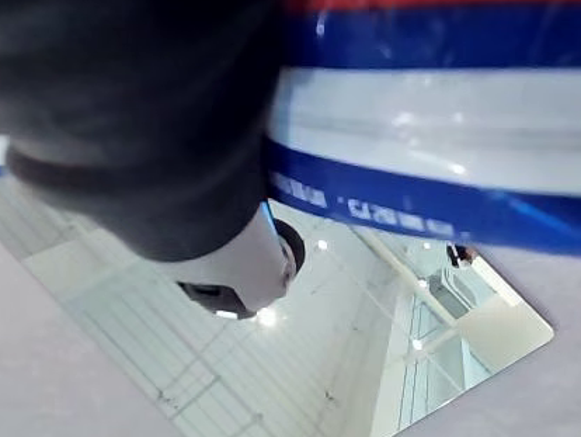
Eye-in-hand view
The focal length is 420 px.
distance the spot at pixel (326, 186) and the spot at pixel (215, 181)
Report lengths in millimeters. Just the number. 20
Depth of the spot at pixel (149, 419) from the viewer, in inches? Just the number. 27.0
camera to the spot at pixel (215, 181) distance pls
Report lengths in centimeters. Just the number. 7.2
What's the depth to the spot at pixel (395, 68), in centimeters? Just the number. 6.4
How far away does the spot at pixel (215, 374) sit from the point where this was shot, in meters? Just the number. 0.675
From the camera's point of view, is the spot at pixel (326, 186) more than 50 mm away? yes
